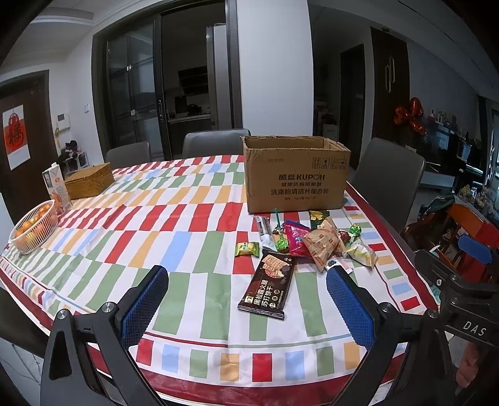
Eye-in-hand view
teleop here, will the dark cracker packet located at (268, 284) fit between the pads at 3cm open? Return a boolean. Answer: False
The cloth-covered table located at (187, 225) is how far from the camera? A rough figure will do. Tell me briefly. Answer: Approximately 41cm.
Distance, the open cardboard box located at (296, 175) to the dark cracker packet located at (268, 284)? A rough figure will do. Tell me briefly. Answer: approx 23cm
